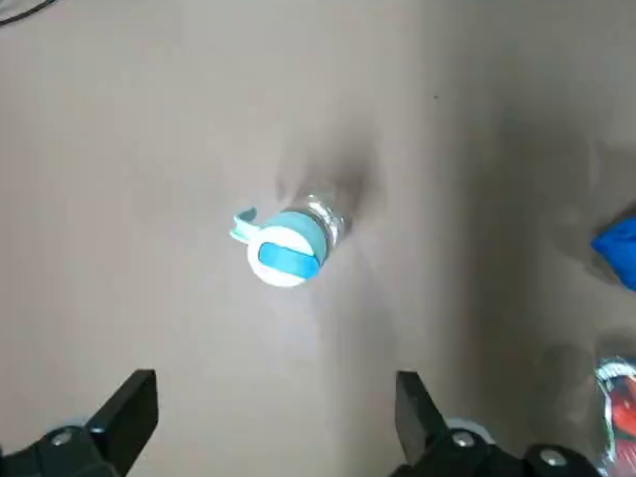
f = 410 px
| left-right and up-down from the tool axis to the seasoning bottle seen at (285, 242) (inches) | left: 0.3 and up: 1.1 |
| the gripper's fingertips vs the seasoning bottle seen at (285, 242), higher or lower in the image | lower |
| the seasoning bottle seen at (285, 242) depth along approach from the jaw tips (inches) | 7.9 |
